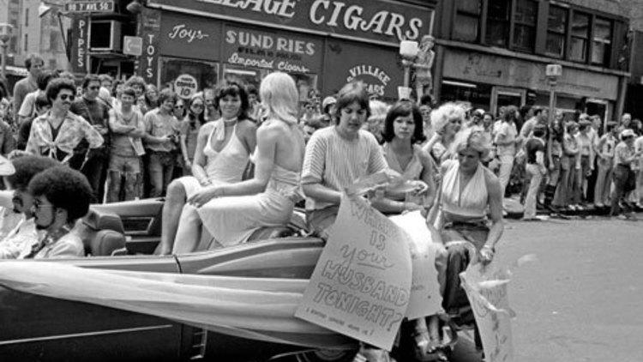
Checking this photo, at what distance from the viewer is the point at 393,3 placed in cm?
2131

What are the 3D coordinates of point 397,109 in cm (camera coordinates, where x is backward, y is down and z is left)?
(-586, -52, -55)

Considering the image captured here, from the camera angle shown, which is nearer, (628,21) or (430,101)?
(430,101)

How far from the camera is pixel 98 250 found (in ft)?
14.0

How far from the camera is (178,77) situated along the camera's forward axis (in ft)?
54.8

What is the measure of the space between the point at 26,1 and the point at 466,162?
38496 millimetres

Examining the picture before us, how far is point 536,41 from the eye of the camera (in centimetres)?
2552

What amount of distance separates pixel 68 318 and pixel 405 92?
940cm

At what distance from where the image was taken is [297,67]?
1922cm

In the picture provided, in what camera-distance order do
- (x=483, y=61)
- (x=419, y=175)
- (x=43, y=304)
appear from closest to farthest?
(x=43, y=304)
(x=419, y=175)
(x=483, y=61)

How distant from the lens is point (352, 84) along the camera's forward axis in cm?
520

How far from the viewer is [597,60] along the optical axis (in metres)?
28.2

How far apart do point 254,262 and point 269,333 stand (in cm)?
39

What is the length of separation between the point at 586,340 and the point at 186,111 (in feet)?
23.5

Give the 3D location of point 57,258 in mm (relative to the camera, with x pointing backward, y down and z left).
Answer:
(-3930, 377, 1283)

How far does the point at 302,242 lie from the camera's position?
4652 mm

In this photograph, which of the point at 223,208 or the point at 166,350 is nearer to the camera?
the point at 166,350

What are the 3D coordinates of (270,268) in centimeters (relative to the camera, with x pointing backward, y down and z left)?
(-444, 48, 28)

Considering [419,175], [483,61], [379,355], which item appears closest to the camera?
[379,355]

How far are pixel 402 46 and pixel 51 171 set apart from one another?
1124 cm

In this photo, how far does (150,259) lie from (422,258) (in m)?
1.71

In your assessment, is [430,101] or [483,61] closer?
[430,101]

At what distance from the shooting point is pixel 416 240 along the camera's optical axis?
501cm
